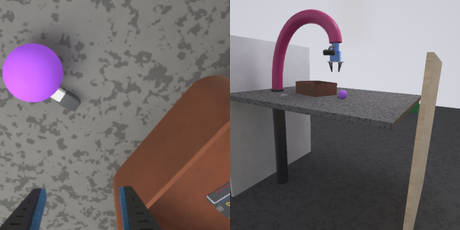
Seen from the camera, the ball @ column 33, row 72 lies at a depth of 19.9 cm.
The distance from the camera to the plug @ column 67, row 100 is 26.2 cm.
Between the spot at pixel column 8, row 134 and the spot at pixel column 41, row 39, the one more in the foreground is the spot at pixel column 41, row 39.
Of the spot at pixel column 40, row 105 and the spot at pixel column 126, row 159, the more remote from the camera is the spot at pixel column 126, row 159.
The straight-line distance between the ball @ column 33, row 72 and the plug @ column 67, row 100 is 6.8 cm.
